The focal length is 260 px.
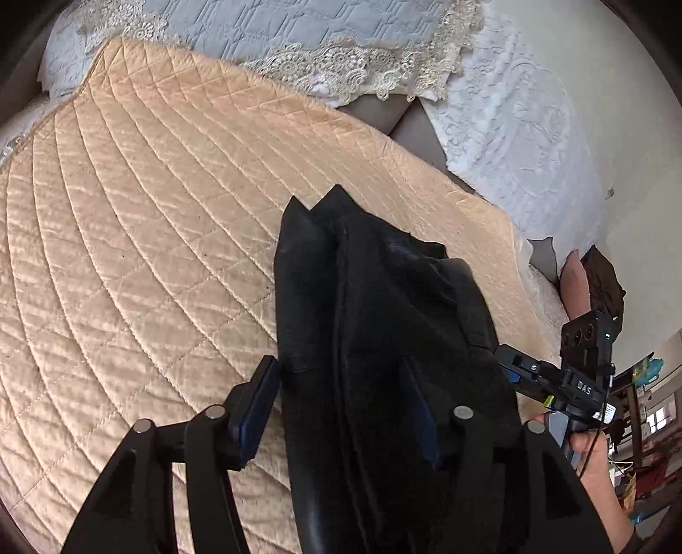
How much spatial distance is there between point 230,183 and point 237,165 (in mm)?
31

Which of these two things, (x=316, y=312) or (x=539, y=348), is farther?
(x=539, y=348)

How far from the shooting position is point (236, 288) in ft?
0.473

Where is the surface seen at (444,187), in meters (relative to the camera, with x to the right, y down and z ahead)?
(0.211, -0.204, 0.454)

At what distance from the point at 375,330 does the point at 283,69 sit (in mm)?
353

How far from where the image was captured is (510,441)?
5.9 centimetres

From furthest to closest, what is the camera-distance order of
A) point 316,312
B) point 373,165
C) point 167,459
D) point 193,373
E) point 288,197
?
1. point 373,165
2. point 288,197
3. point 316,312
4. point 193,373
5. point 167,459

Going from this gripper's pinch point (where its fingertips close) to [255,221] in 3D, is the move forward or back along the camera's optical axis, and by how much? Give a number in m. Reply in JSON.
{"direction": "forward", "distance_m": 0.051}

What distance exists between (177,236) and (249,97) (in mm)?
250

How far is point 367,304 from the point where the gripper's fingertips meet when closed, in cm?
3.3

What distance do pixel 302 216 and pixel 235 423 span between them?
5.46 inches

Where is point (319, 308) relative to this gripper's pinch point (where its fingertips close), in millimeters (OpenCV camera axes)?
(-9, -26, 8)

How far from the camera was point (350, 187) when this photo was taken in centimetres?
28.8

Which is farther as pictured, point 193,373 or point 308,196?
point 308,196

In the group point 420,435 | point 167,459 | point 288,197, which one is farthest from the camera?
point 288,197

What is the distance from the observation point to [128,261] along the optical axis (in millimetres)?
113

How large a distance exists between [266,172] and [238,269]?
12.0 cm

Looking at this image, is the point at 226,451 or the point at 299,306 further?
the point at 299,306

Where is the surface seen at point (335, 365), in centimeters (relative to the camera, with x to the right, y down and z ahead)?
(-0.1, 3.5, 12.1)

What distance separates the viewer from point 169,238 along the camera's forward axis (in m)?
0.135

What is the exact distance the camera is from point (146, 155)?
154mm

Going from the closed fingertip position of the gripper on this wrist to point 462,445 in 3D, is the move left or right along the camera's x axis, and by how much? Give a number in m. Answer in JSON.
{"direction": "right", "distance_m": 0.036}

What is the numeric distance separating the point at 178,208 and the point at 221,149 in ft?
0.311

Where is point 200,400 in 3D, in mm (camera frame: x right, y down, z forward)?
(-62, 50, 101)

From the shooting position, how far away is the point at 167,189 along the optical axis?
0.497 ft

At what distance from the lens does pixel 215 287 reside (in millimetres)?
137

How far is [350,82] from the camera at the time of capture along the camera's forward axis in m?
0.283
